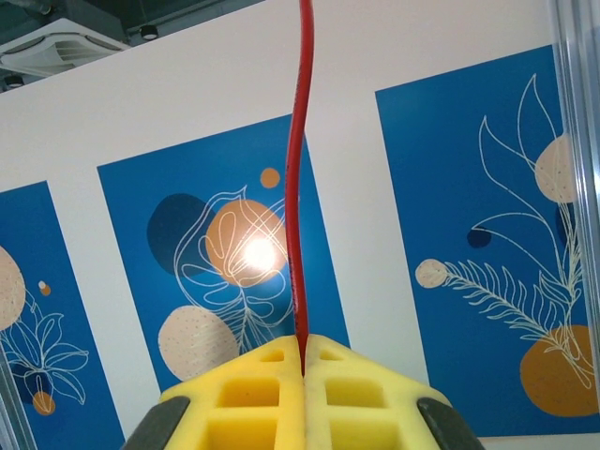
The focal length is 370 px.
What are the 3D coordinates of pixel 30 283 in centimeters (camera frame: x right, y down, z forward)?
(-58.1, 12.7, 79.2)

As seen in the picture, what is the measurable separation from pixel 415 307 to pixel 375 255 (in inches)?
4.39

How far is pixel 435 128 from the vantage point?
0.571 metres

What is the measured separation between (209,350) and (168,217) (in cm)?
27.3

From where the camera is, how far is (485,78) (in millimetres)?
544

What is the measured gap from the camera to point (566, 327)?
1.895 feet

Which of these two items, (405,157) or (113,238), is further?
(113,238)

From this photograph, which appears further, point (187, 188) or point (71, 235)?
point (71, 235)

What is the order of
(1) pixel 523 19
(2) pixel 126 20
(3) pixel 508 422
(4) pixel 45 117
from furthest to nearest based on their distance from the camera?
1. (2) pixel 126 20
2. (4) pixel 45 117
3. (3) pixel 508 422
4. (1) pixel 523 19

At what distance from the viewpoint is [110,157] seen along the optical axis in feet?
2.301

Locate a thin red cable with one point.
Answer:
[292,187]

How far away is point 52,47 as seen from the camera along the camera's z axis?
286.2 cm

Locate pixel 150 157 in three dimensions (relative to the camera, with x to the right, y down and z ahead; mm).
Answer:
(-275, -127, 684)

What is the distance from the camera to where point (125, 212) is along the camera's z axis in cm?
71.4

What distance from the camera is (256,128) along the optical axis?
633mm

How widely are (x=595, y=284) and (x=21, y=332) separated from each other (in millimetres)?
1113

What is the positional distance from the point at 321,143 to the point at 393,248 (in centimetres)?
21.3

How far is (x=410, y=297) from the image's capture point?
0.623m
